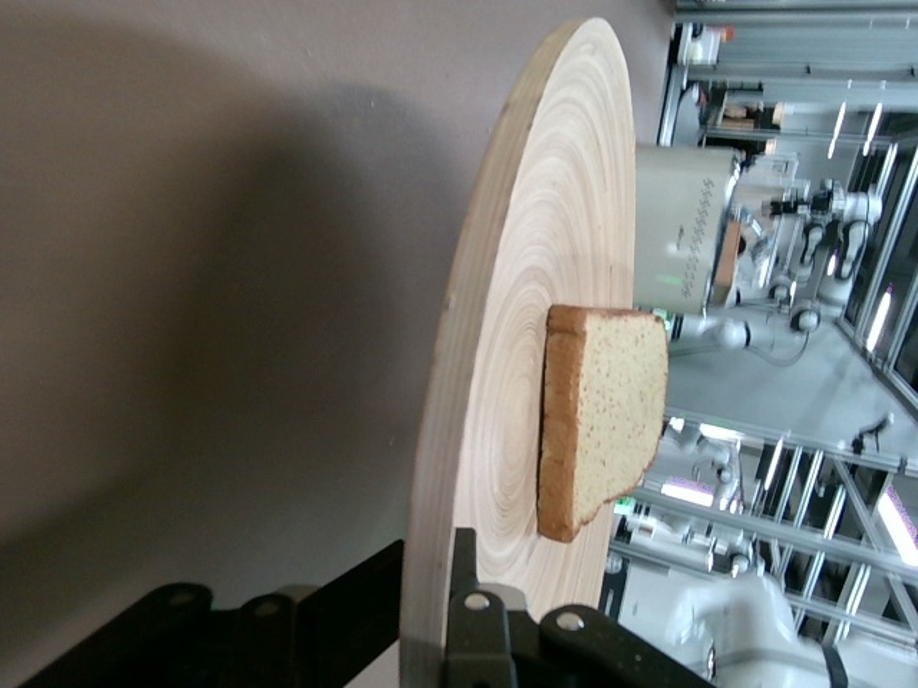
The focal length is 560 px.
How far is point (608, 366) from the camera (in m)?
0.273
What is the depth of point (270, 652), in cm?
9.6
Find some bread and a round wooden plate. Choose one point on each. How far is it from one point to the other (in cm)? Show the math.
Bread: pixel (607, 361), depth ≈ 27.1 cm
Round wooden plate: pixel (547, 240), depth ≈ 22.0 cm
Offset across the image ≈ 6.2 cm
Depth offset = 27.1 - 22.0 = 5.1 cm
Straight-line distance = sqrt(offset across the image^2 + depth offset^2) = sqrt(6.2^2 + 5.1^2) = 8.0 cm
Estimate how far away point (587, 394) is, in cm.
25.3
